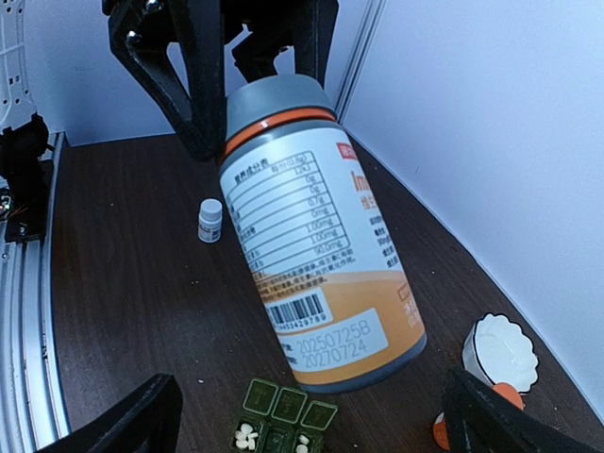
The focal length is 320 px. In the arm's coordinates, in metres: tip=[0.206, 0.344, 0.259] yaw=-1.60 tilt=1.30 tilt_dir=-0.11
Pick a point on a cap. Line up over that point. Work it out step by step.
Cap: at (210, 209)
Spot straight below the gripper: (311, 395)
Offset right in the image ≈ -0.087 m
Offset up in the image ≈ 0.295 m
Image right, in the arm's axes = (cos(yaw), sin(yaw)) = (cos(-1.60), sin(-1.60)) = (-0.029, -1.000)
Image up, in the arm's axes = (-sin(yaw), cos(yaw)) = (1.000, -0.029)
Move = offset right · image right + offset up · image up = -0.087 · (-0.029, -1.000) + 0.295 · (1.000, -0.029) = (0.298, 0.078) m
Target = tip + move = (0.206, 0.344) + (0.298, 0.078) = (0.504, 0.422) m
Distance to move = √(0.298² + 0.078²) = 0.308 m
Lined up already (within 0.02 m)? 0.308 ≥ 0.02, so no
